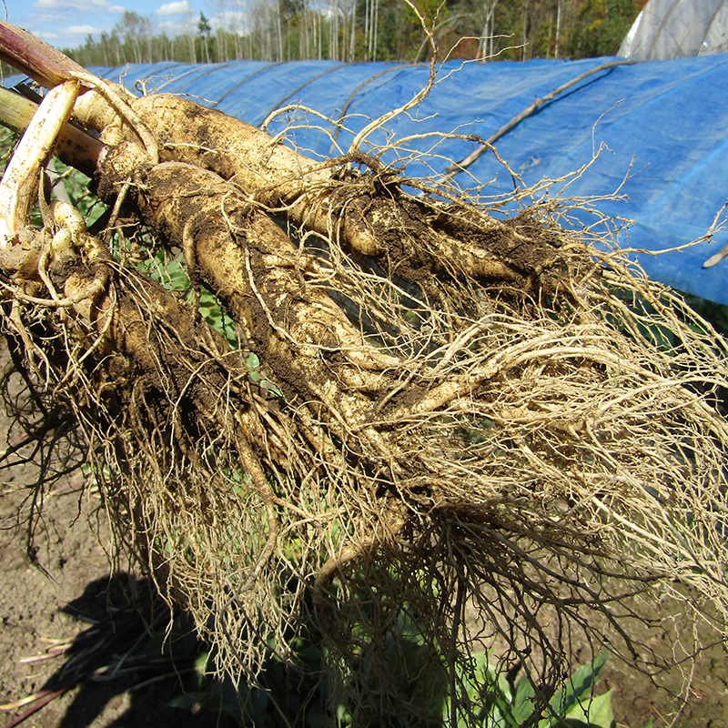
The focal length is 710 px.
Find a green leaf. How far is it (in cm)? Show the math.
Position in the image: (577, 688)
Opposite edges: (540, 725), (608, 651)
Apparent size = sqrt((608 - 540)^2 + (725 - 651)^2) = 100 px
Physical size: about 14.9 cm
Distance from the camera = focal length * physical size / apparent size = 710 * 14.9 / 100 = 105.8 cm
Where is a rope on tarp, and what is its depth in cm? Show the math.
Position in the image: (521, 116)
Opposite edges: (439, 180), (632, 58)
Apparent size = sqrt((632 - 439)^2 + (180 - 58)^2) = 228 px
Physical size: about 56.8 cm
Distance from the camera = focal length * physical size / apparent size = 710 * 56.8 / 228 = 176.9 cm
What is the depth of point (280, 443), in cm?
94.7
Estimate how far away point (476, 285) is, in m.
1.055
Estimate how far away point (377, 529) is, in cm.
88.6
